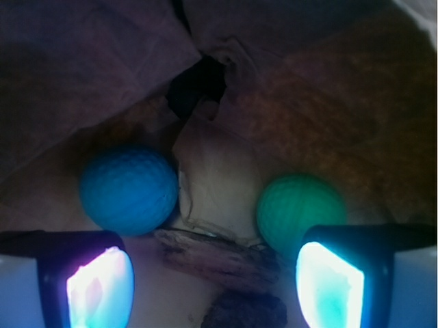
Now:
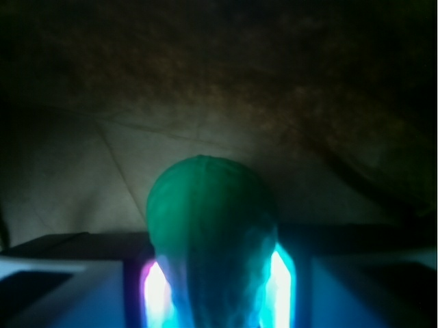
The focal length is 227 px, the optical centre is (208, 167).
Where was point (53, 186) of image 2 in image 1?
[222, 180]
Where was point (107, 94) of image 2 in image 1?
[271, 137]
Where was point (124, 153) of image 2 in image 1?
[267, 172]
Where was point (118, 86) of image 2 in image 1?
[280, 135]
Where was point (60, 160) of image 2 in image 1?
[229, 165]
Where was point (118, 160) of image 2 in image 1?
[262, 176]
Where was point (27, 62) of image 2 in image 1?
[239, 106]
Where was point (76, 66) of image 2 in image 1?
[265, 118]
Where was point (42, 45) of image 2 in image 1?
[255, 102]
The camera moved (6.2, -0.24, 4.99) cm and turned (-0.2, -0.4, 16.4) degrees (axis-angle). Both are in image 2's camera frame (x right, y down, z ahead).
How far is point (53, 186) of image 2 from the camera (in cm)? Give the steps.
Same point in image 1: (222, 180)
Lens distortion: too large to triangulate
Estimated depth ≈ 7.3 cm
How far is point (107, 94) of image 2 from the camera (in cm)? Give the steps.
Same point in image 1: (271, 137)
Lens distortion: small
Corrected for the turn = (271, 137) rotated by (0.2, 0.4, -16.4) degrees = (262, 119)
Shift in x = 262 − 107 = 155 px
Pixels from centre = 262 − 208 = 54 px
Depth = (focal length × move right − pixels from centre × move ahead) ÷ shift = (227 × 6.2 − 54 × 4.99) ÷ 155 = (1407.4 − 269.46) ÷ 155 = 1137.94 ÷ 155 = 7.3 cm
